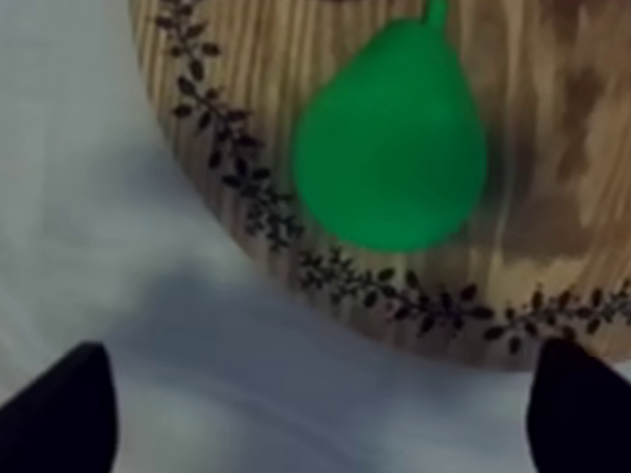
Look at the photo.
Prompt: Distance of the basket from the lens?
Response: I can't find the basket in this picture.

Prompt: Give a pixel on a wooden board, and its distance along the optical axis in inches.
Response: (246, 224), 11.8 inches

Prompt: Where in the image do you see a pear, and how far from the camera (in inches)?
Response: (395, 154), 9.4 inches

